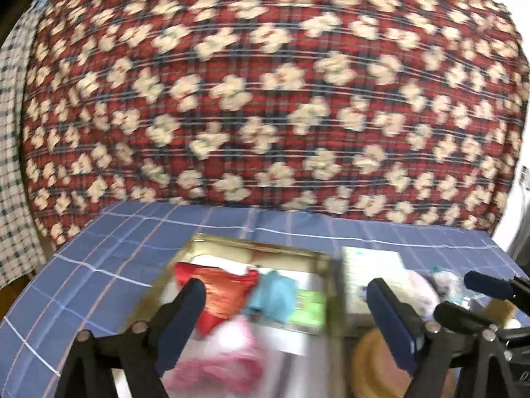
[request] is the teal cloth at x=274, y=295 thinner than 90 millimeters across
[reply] Yes
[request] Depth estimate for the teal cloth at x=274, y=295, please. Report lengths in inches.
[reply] ~8 inches
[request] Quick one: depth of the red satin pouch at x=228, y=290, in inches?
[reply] ~8 inches
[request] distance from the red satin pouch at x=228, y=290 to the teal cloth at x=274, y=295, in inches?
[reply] ~2 inches
